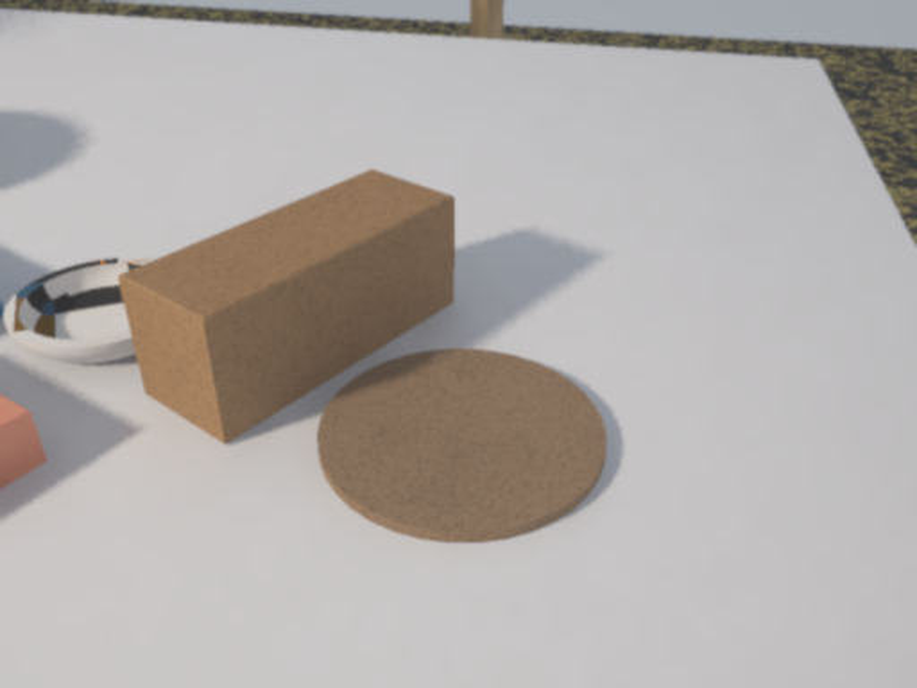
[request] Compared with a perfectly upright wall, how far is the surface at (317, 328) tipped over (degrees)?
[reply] 0
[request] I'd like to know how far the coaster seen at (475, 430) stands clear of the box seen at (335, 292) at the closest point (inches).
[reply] 0.3
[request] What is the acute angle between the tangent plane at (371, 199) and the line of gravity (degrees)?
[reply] 90
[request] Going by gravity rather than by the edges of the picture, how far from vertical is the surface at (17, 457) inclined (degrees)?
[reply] 0
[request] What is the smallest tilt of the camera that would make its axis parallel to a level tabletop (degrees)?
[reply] 33
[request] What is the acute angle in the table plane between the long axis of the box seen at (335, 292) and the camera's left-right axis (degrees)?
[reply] 51
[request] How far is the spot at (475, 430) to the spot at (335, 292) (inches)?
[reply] 2.5
